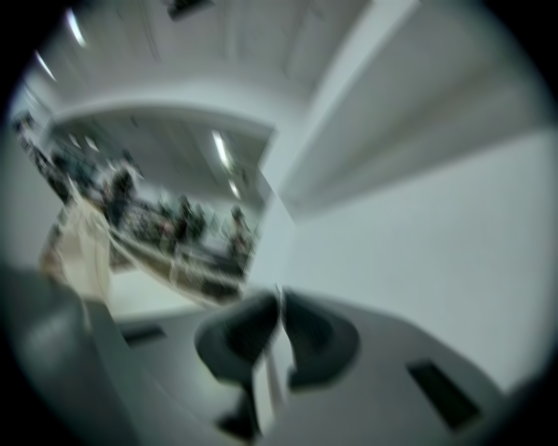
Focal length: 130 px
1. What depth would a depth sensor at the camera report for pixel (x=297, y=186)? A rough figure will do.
Pixel (x=297, y=186) sits about 70 cm away.
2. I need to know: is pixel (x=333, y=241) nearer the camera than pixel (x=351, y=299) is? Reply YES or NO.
NO
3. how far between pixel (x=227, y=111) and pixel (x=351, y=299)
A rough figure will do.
roughly 157 cm
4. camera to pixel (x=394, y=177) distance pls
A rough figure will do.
22 cm.
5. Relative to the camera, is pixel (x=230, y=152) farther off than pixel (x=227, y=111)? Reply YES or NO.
YES
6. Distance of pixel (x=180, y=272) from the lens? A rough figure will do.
227 cm.
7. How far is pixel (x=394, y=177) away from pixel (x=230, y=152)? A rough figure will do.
That's roughly 406 cm.
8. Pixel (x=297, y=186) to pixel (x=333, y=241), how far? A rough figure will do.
They're about 41 cm apart.
